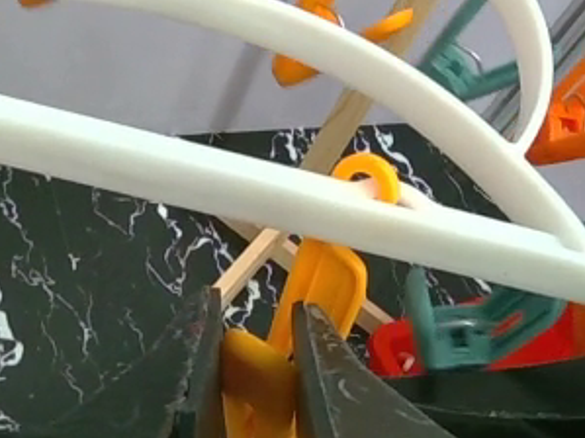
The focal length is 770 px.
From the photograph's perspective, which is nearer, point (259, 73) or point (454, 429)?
point (454, 429)

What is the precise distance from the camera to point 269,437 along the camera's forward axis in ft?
0.485

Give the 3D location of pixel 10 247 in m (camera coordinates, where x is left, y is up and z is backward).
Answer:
(0.233, -0.024, -0.625)

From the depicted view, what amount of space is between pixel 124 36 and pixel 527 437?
54.6 centimetres

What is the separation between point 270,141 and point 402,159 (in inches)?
6.30

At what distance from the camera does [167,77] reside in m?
0.696

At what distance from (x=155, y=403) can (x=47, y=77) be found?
0.600 metres

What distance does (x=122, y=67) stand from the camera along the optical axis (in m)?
0.663

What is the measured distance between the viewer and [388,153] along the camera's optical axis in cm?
87.0

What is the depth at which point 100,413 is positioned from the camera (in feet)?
0.284

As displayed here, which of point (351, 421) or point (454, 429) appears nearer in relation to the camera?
point (351, 421)

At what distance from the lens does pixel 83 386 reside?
57.8 centimetres

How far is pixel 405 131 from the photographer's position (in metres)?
0.904

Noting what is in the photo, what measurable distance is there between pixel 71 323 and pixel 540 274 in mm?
521

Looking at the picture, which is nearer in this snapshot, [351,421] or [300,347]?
[351,421]

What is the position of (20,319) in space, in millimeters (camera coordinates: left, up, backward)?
(213, -79, -591)

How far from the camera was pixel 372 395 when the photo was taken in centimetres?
9.4

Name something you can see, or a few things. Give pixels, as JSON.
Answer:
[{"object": "yellow peg", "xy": [280, 333]}]
